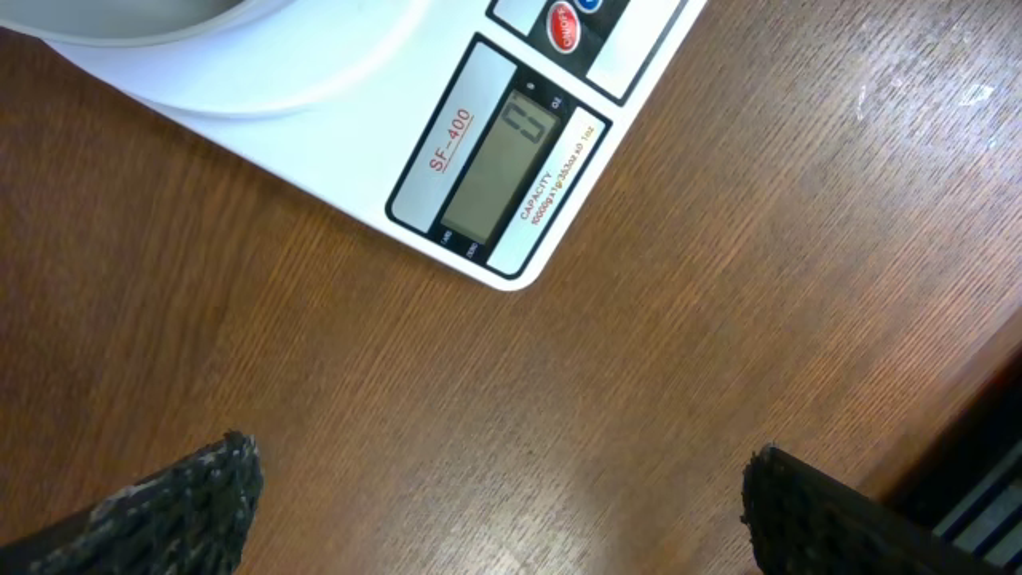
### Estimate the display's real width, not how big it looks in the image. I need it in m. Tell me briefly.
Edge to edge, the display spans 0.018 m.

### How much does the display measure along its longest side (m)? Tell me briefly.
The estimate for the length of the display is 0.052 m.

